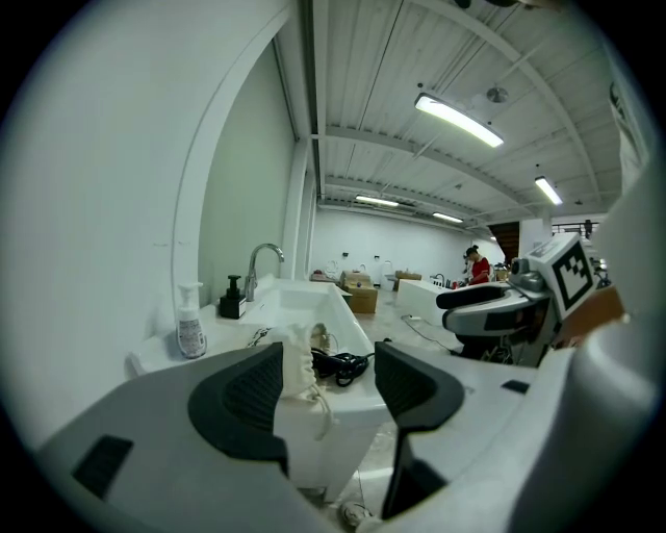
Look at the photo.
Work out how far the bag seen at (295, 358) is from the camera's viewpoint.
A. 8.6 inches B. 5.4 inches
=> A
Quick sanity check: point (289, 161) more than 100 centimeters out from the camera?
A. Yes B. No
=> A
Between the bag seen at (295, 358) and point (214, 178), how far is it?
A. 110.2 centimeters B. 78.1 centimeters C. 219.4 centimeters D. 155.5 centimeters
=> B
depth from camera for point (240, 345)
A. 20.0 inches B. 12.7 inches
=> B
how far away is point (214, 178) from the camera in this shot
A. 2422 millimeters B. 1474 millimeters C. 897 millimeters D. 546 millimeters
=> D
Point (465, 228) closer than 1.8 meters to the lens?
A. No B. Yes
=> A
